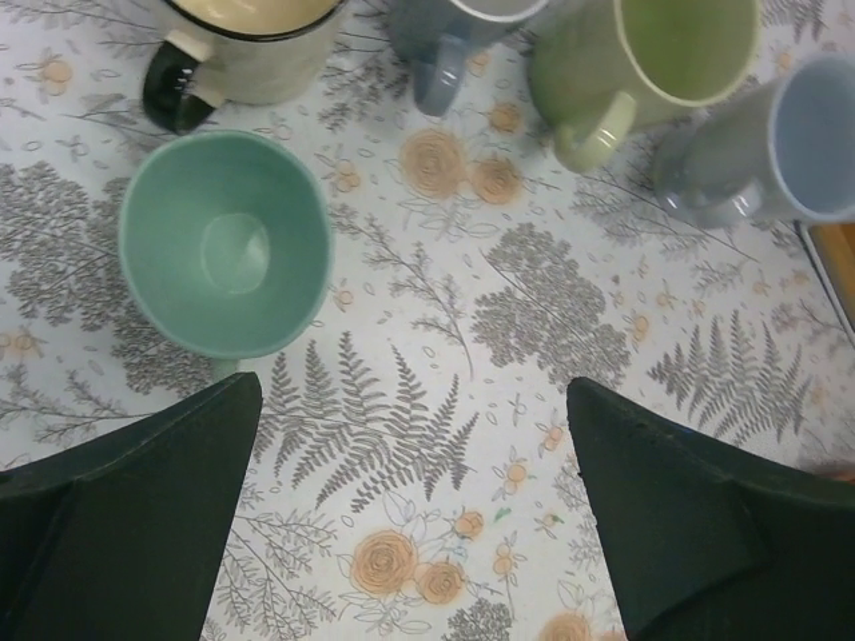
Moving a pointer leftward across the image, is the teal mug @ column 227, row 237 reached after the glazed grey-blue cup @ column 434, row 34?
yes

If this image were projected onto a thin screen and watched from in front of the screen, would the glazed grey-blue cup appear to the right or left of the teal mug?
right

